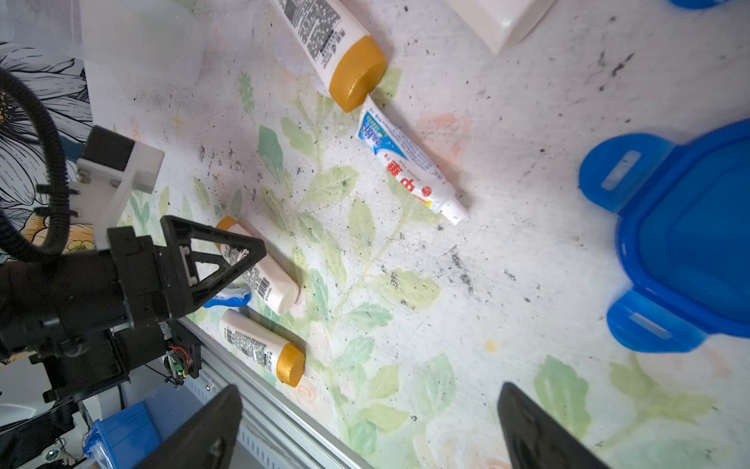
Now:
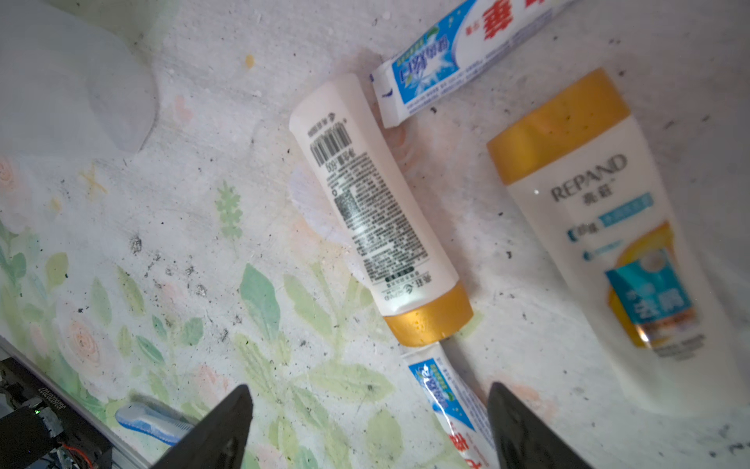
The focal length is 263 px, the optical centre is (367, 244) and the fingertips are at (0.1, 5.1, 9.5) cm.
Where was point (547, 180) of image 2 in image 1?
out of view
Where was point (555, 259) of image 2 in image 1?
out of view
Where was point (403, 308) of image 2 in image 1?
[333, 66]
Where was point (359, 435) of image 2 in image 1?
[345, 234]
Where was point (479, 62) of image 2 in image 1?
out of view
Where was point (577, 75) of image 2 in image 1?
out of view
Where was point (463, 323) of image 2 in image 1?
[382, 72]
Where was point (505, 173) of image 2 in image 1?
out of view
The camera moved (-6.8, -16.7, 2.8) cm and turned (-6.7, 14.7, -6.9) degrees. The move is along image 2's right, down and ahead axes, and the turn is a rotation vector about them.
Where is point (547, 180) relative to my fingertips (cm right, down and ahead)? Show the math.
Match in image 1: out of view, so can't triangulate
Depth by eye ≈ 9.7 cm
Right of the camera ≈ 6.7 cm
Down from the camera ≈ -2.2 cm
Offset = (right, down, depth) - fingertips = (6.7, -2.2, 9.7) - (0.1, 5.1, 9.5) = (6.6, -7.3, 0.2) cm
Between the fingers? no
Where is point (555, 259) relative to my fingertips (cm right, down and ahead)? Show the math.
Match in image 1: out of view, so can't triangulate
Depth by eye ≈ 10.4 cm
Right of the camera = (x - centre x) × depth / focal length = (555 - 367) × 10.4 / 263 = 7.4 cm
Down from the camera = (y - centre y) × depth / focal length = (259 - 244) × 10.4 / 263 = 0.6 cm
Offset = (right, down, depth) - fingertips = (7.4, 0.6, 10.4) - (0.1, 5.1, 9.5) = (7.3, -4.5, 0.9) cm
Between the fingers? no
